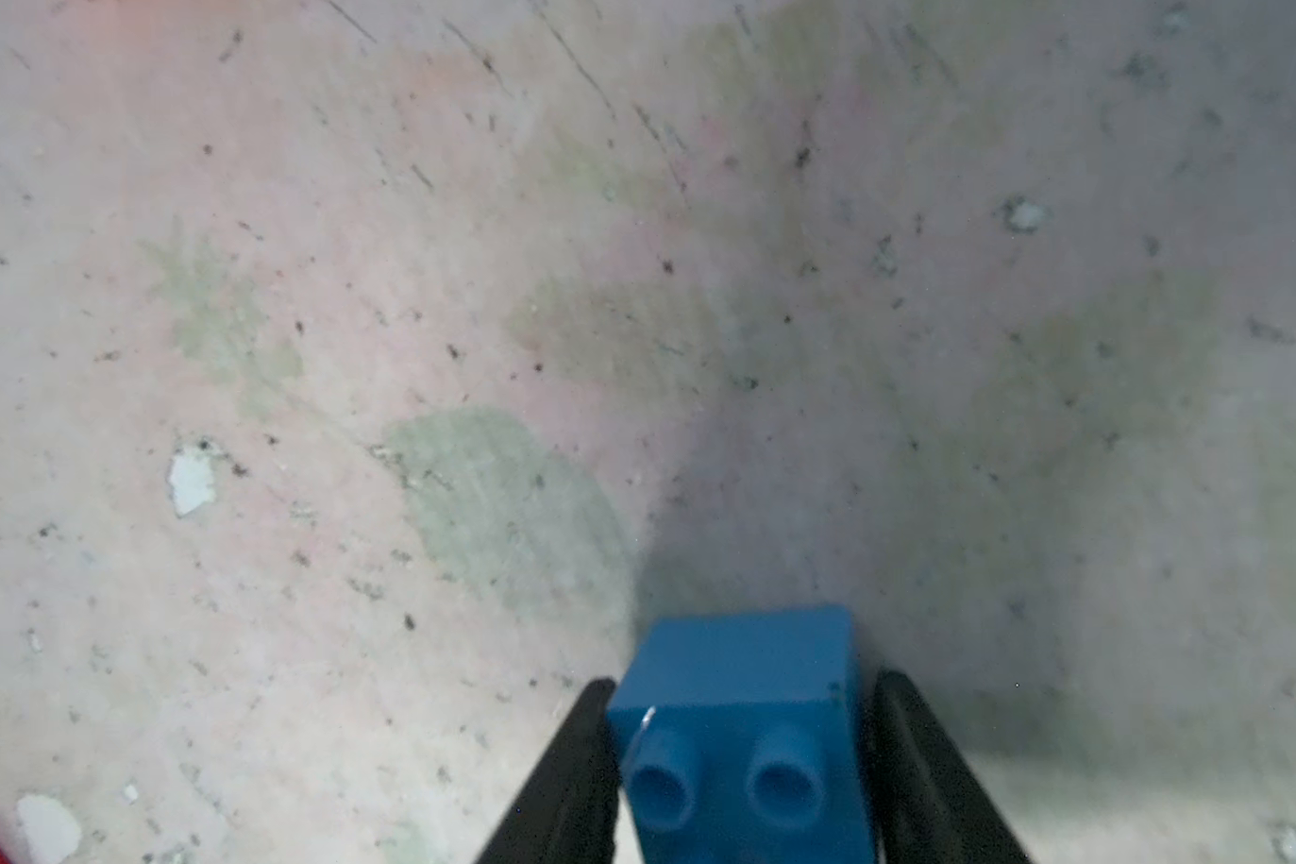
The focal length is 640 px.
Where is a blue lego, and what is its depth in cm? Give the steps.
Pixel: (733, 703)
Edge pixels: (619, 765), (856, 745)
Apparent size = sqrt((856 - 619)^2 + (765 - 745)^2) = 238 px
Physical size: about 2.9 cm
Distance from the camera = focal length * physical size / apparent size = 640 * 2.9 / 238 = 7.8 cm
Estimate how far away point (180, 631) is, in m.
0.12
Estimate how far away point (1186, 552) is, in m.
0.08
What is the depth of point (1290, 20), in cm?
7.1
